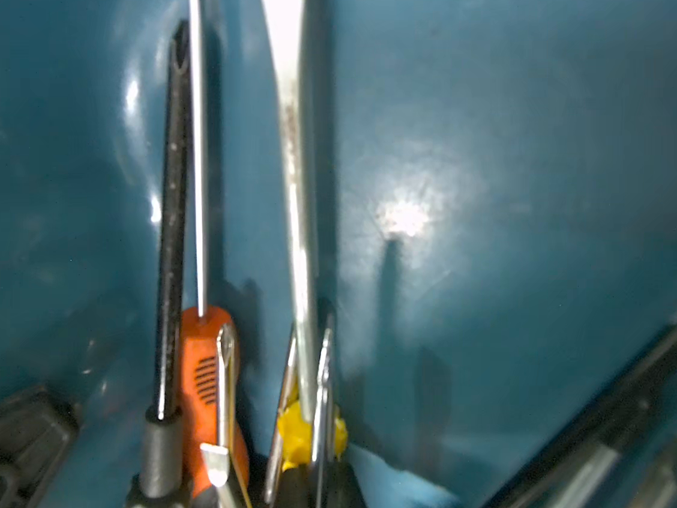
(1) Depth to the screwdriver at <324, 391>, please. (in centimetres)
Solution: around 9.3 centimetres
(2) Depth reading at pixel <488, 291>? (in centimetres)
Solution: around 8.3 centimetres
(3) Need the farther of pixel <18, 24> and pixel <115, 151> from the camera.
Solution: pixel <115, 151>
